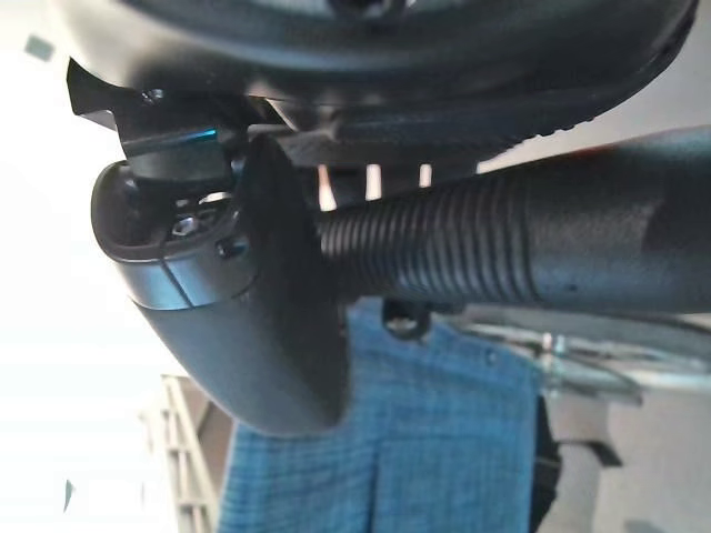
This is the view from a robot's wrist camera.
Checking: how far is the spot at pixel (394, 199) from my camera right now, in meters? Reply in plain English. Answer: The spot at pixel (394, 199) sits 0.082 meters from the camera.
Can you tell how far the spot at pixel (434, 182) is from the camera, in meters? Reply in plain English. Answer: The spot at pixel (434, 182) lies at roughly 0.089 meters from the camera.
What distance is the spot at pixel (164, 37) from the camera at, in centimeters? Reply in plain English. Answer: Along the camera's viewing axis, the spot at pixel (164, 37) is 4.1 centimeters out.
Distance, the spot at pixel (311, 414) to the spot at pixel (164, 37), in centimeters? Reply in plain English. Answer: The vector from the spot at pixel (311, 414) to the spot at pixel (164, 37) has a length of 8.1 centimeters.
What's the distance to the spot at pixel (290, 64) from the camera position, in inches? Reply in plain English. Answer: The range from the camera to the spot at pixel (290, 64) is 1.8 inches.
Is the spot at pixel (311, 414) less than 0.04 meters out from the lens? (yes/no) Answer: No.
